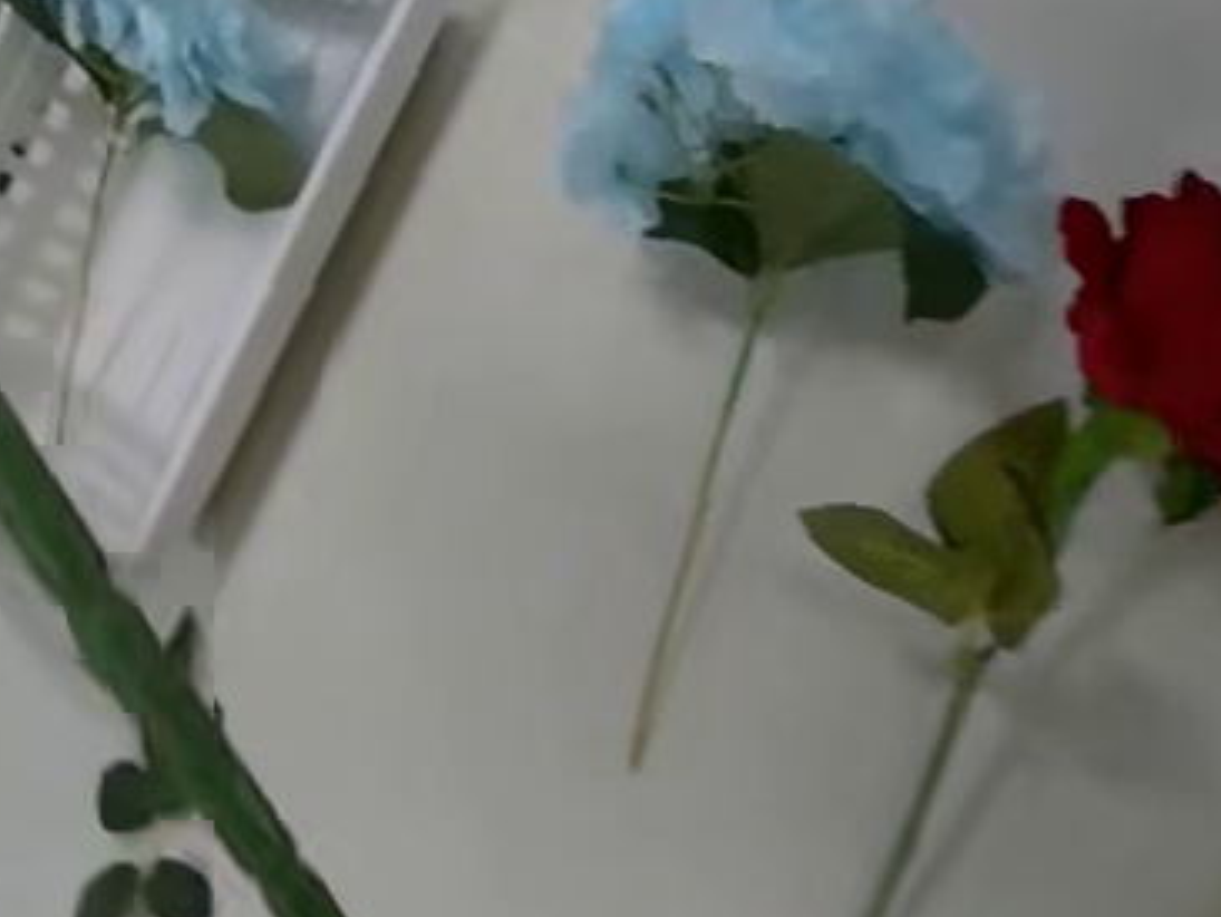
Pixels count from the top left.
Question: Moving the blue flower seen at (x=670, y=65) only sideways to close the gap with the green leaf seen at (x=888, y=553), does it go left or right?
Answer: Right.

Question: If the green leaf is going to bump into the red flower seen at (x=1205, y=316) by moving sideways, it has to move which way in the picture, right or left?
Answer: Right.

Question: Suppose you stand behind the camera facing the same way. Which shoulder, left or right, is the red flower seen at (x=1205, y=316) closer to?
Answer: Right.

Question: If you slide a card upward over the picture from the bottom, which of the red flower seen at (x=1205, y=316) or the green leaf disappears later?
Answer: The red flower.

